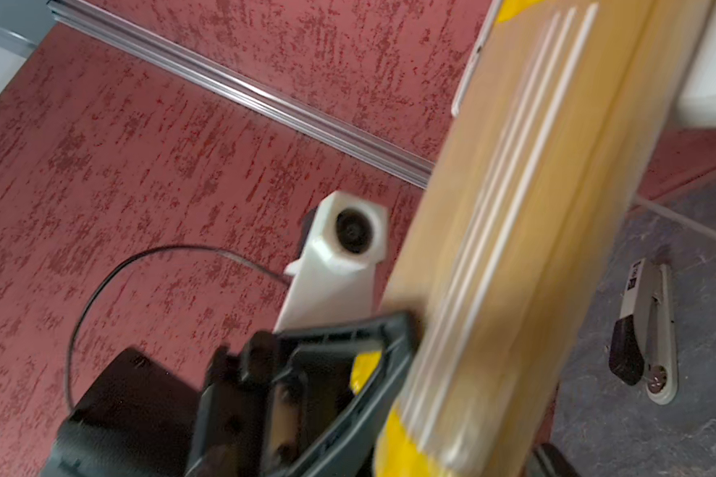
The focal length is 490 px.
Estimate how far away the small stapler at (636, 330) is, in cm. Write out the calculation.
Real span ≈ 7.0 cm
Edges: (612, 332), (674, 329)
Span in pixels = √((674 − 612)² + (332 − 329)²) = 62 px
Distance = focal length × real span ÷ span in pixels = 490 × 7.0 ÷ 62 = 55.3 cm
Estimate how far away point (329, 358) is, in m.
0.18
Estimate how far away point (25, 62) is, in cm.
77.3
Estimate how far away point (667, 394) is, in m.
0.51
